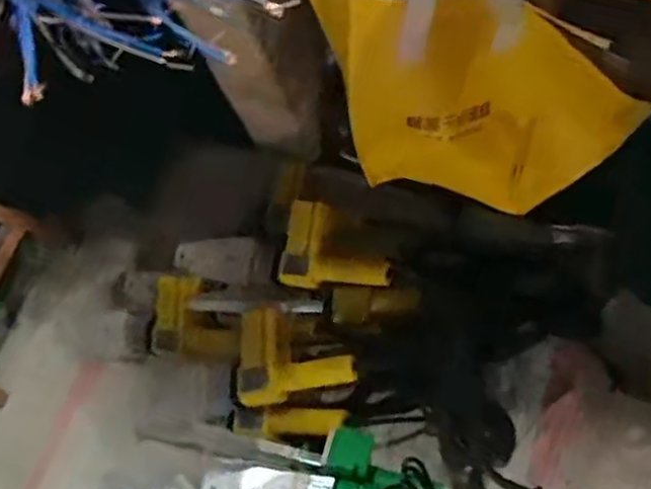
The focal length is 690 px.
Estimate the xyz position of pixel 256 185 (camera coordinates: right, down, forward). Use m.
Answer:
(-0.111, -0.100, 1.197)

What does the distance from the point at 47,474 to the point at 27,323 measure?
22.3 cm

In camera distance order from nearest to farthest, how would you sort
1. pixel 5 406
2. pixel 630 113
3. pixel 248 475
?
pixel 630 113
pixel 248 475
pixel 5 406

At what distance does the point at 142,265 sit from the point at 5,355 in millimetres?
221

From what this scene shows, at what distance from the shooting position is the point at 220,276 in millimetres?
1004

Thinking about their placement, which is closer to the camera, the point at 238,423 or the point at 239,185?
the point at 238,423

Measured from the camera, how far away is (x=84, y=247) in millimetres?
1150

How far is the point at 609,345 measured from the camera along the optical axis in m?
0.929

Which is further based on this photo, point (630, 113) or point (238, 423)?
point (238, 423)

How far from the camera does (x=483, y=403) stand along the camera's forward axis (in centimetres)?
93.6

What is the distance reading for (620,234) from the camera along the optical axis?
97.4cm

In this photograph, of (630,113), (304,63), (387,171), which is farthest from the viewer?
(304,63)

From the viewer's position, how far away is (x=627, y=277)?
958 millimetres

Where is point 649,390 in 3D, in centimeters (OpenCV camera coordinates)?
(44.3, 20.1, 89.7)

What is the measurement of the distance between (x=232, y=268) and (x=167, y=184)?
0.239 metres

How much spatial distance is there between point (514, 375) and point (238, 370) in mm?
370

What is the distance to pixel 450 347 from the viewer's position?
943 mm

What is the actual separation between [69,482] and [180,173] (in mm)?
469

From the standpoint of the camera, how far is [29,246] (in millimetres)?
1135

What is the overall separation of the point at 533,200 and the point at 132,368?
2.116ft

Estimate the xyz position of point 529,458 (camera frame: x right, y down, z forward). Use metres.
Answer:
(0.273, 0.287, 0.907)

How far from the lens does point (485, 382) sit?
0.942 meters

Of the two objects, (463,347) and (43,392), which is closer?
(463,347)
